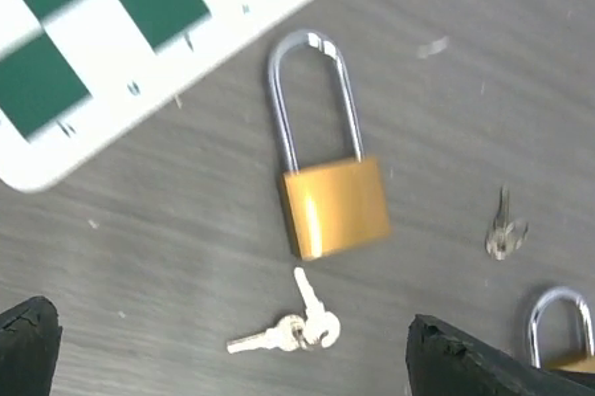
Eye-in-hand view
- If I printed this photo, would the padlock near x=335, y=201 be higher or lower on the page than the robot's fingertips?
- In the photo, the padlock near x=335, y=201 appears higher than the robot's fingertips.
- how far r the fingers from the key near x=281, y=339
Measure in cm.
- Roughly 16.2 centimetres.
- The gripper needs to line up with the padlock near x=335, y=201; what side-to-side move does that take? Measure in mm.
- 49 millimetres right to line up with the padlock near x=335, y=201.
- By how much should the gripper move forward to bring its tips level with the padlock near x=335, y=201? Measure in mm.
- Something like 132 millimetres.
